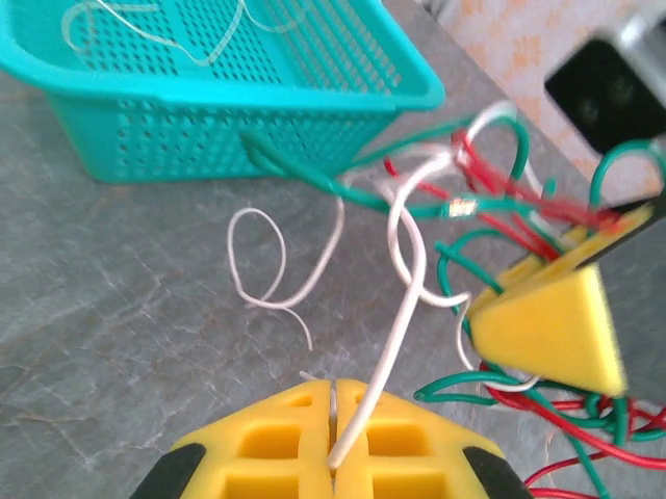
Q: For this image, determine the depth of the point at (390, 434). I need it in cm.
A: 7.2
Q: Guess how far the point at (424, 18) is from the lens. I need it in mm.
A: 657
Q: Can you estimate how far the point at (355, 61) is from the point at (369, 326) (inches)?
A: 8.6
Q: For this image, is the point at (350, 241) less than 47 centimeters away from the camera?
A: yes
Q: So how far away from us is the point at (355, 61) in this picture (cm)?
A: 34.2
